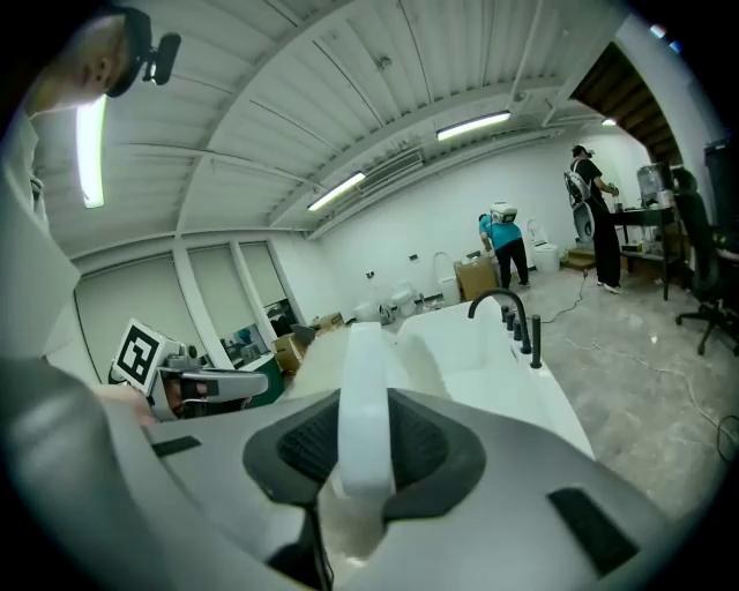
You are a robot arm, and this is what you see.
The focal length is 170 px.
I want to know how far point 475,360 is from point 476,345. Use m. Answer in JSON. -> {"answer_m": 0.112}
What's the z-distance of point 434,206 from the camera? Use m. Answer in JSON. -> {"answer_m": 3.094}
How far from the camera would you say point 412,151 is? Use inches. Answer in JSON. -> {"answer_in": 91.7}
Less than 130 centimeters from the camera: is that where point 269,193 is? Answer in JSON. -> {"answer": false}
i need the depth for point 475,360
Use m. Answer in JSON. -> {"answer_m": 1.142}
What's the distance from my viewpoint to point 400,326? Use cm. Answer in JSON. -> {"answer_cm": 298.9}
